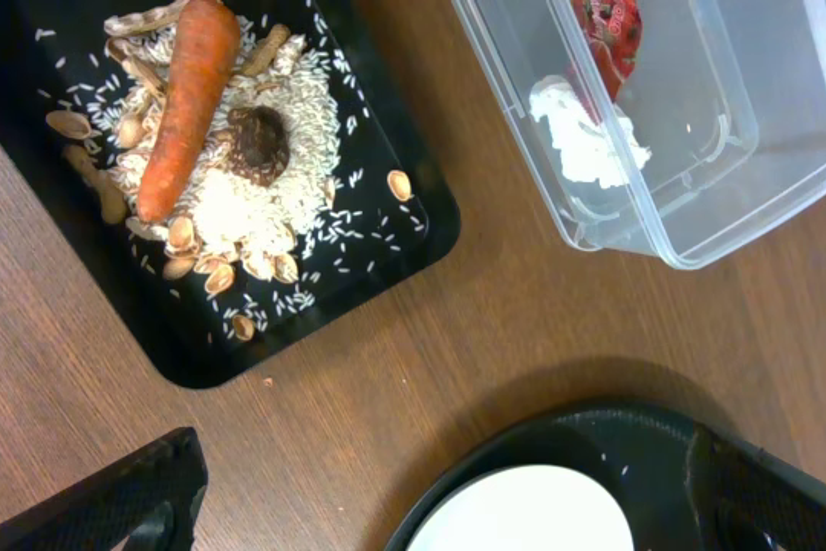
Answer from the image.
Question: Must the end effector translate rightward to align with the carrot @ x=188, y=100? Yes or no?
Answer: no

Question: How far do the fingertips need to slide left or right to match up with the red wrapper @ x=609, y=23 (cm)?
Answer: Just about 10.6 cm to the right.

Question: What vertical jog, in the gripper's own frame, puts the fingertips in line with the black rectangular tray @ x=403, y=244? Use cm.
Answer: The gripper should go 5.2 cm down.

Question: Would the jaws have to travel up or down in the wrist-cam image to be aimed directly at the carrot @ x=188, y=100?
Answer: Go up.

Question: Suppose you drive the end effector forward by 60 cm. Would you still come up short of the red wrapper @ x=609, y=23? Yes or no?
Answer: no

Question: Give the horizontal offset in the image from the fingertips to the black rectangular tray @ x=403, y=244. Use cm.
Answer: 3.0 cm to the left, approximately.

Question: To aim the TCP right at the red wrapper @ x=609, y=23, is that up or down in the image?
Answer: Move the hand up.

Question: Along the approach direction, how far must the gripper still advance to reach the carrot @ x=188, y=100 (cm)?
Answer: That'd be 20.3 cm.

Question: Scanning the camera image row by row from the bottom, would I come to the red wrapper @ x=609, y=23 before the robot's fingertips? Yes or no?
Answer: No.

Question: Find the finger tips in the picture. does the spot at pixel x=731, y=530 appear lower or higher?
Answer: The spot at pixel x=731, y=530 is lower in the picture.

